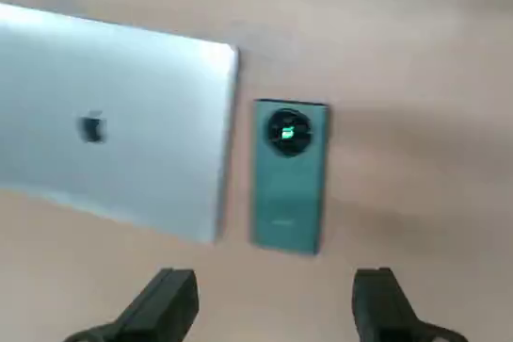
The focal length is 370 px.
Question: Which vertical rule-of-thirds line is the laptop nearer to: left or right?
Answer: Left.

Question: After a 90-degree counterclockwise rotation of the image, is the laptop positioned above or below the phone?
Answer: Below.

